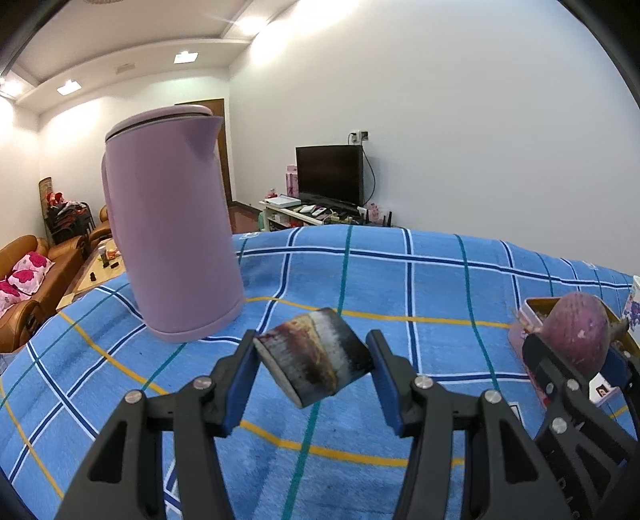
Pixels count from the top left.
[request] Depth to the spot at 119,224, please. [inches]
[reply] 7.0 inches
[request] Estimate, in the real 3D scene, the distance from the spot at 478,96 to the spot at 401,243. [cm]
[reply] 128.5 centimeters
